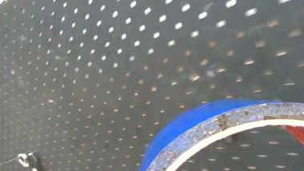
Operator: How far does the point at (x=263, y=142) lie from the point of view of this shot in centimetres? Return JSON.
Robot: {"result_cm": 25.5}
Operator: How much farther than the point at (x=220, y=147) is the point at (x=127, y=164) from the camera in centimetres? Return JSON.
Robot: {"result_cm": 8.2}
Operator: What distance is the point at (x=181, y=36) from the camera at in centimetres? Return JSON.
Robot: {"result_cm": 26.5}
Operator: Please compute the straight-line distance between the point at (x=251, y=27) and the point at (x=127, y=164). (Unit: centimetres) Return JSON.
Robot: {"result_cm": 23.8}
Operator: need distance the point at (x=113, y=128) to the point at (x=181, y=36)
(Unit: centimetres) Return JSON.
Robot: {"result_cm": 16.1}
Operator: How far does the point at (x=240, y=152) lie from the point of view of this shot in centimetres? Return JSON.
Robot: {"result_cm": 27.0}
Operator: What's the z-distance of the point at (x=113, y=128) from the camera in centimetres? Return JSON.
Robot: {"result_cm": 35.4}
